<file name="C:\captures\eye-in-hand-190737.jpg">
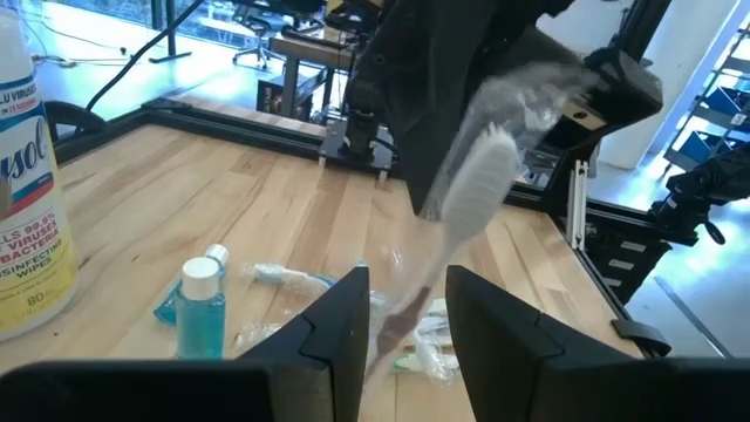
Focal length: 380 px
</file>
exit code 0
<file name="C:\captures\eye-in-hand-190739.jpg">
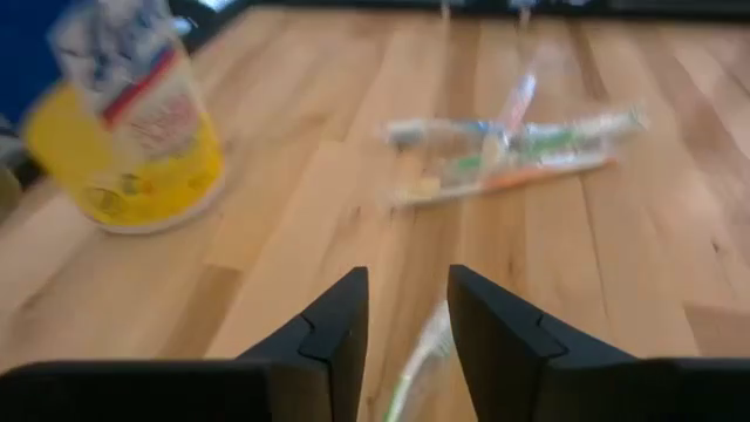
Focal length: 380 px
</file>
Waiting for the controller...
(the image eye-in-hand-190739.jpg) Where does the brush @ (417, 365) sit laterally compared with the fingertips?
1.1 centimeters right
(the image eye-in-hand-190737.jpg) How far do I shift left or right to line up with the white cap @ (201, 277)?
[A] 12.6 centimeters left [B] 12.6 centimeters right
A
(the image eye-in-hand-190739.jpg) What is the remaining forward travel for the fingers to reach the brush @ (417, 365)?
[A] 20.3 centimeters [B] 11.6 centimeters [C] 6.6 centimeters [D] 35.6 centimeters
C
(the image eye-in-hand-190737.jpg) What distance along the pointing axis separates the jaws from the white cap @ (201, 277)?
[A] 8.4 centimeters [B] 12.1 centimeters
B
